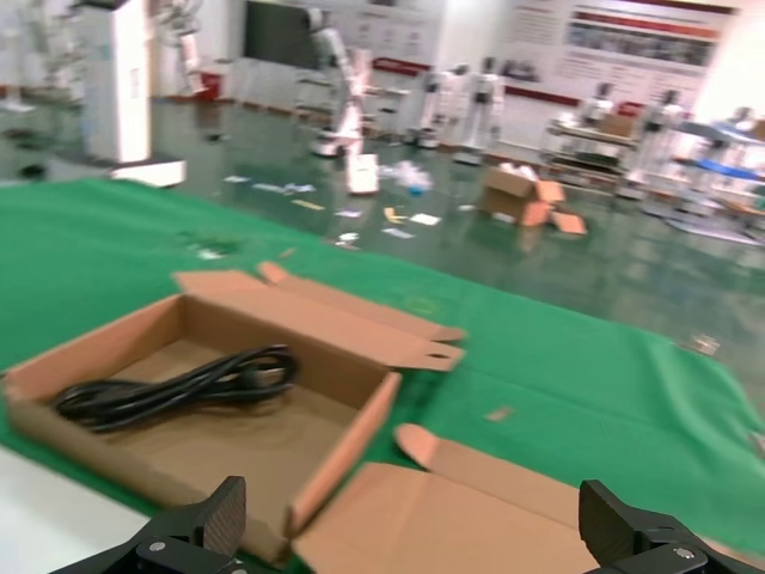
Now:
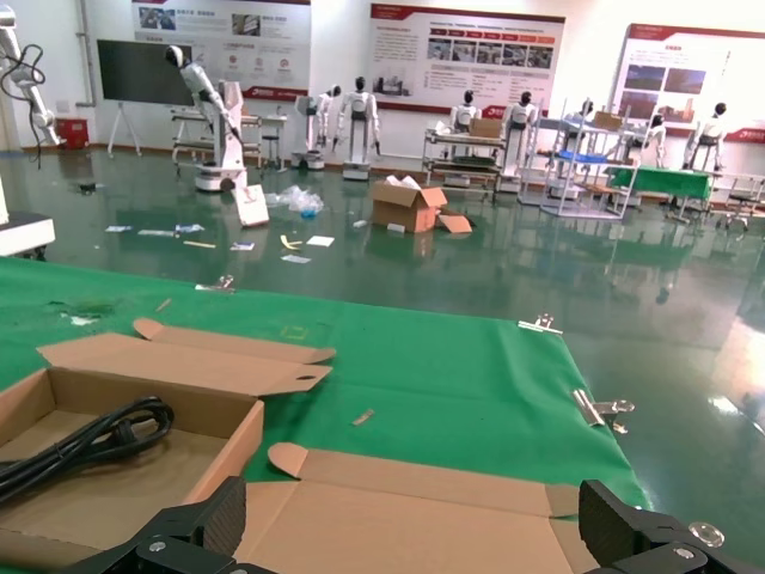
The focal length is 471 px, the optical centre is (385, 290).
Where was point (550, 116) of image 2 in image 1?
[695, 120]
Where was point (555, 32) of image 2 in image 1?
[718, 25]
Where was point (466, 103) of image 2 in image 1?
[599, 96]
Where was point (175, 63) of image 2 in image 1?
[307, 27]
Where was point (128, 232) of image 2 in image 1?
[244, 184]
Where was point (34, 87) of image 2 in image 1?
[188, 36]
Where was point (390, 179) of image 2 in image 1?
[505, 167]
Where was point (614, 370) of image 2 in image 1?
hidden
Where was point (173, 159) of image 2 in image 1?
[293, 121]
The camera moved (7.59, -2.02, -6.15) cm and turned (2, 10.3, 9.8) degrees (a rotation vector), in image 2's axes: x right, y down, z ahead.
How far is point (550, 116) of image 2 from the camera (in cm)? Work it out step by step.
Match in image 1: (695, 120)
Lens distortion: small
With the camera's turn undone = (695, 120) rotated by (-2, -10.3, -9.8) degrees = (555, 114)
Disparity in x = 555 - 550 = 5 px, too small to triangulate
Depth by eye ≈ 654.5 cm
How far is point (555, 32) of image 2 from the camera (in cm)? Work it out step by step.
Match in image 1: (718, 25)
Lens distortion: small
With the camera's turn undone = (718, 25) rotated by (-2, -10.3, -9.8) degrees = (559, 29)
Disparity in x = 559 - 555 = 4 px, too small to triangulate
Depth by eye ≈ 623.4 cm
